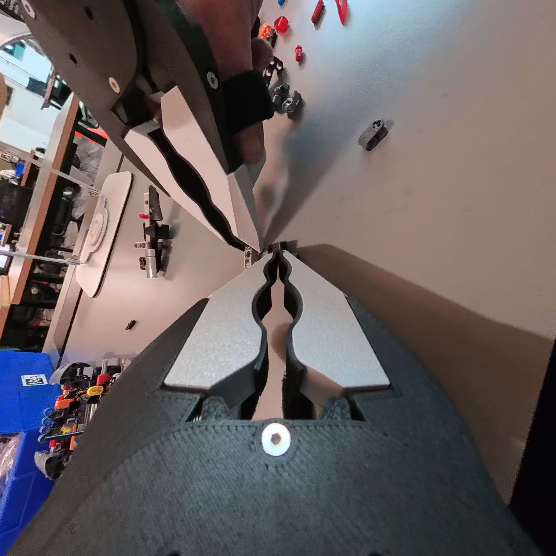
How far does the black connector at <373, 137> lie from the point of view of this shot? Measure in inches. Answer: Around 5.2 inches.
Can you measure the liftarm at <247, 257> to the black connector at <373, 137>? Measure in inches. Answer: My estimate is 4.3 inches.
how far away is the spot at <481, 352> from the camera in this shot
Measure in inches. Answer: Maybe 3.7 inches.
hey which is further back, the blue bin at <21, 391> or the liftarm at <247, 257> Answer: The blue bin, I'd say.
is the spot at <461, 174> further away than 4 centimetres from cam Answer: yes
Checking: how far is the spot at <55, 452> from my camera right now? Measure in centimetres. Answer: Estimated at 25.6 centimetres.
